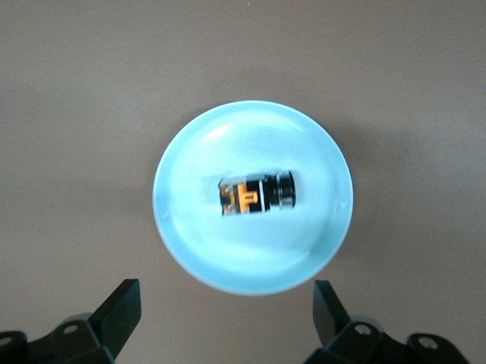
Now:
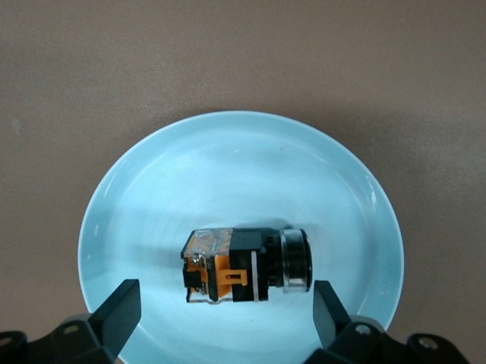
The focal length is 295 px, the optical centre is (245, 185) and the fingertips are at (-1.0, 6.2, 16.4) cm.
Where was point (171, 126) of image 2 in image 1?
[206, 113]
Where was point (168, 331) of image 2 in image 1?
[210, 235]
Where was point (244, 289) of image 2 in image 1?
[255, 205]
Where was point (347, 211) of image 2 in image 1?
[318, 162]
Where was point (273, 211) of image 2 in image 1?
[271, 163]
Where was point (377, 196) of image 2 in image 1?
[335, 151]
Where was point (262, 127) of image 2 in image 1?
[262, 110]
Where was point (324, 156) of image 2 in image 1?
[301, 127]
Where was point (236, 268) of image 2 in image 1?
[250, 191]
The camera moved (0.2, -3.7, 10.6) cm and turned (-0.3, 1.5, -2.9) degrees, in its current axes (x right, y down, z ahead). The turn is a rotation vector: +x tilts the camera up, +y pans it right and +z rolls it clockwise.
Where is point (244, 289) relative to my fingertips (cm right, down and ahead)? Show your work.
In image 1: (255, 205)
Lens distortion: small
With the camera's turn undone = (255, 205) rotated by (0.3, -1.5, 2.9) degrees = (246, 204)
Disparity in y = 204 − 289 = -85 px
Pixels from centre = 204 − 185 = 19 px
Depth = (focal length × move down − pixels from centre × move ahead) / disparity = (295 × (-3.7) − 19 × 10.6) / (-85) = (-1091.5 − 201.4) / (-85) = -1292.9 / (-85) = 15.2 cm
Right of the camera = (x − centre x) × depth / focal length = (244 − 245) × 15.2 / 295 = -0.1 cm
Down from the camera = (y − centre y) × depth / focal length = (289 − 185) × 15.2 / 295 = 5.4 cm
From the fingertips = (right, down, depth) − fingertips = (-0.1, 5.4, 15.2) − (-1.0, 6.2, 16.4) = (0.9, -0.8, -1.2) cm
Would closing now pinch that exact spot? yes
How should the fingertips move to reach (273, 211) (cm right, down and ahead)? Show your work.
In image 1: (271, 163)
Lens distortion: small
With the camera's turn undone = (271, 163) rotated by (0.3, -1.5, 2.9) degrees = (264, 163)
Disparity in y = 163 − 211 = -48 px
Pixels from centre = 163 − 185 = -22 px
Depth = (focal length × move down − pixels from centre × move ahead) / disparity = (295 × (-3.7) − (-22) × 10.6) / (-48) = (-1091.5 − (-233.2)) / (-48) = -858.3 / (-48) = 17.9 cm
Right of the camera = (x − centre x) × depth / focal length = (273 − 245) × 17.9 / 295 = 1.7 cm
Down from the camera = (y − centre y) × depth / focal length = (211 − 185) × 17.9 / 295 = 1.6 cm
From the fingertips = (right, down, depth) − fingertips = (1.7, 1.6, 17.9) − (-1.0, 6.2, 16.4) = (2.7, -4.6, 1.5) cm
Would closing now pinch that exact spot? no
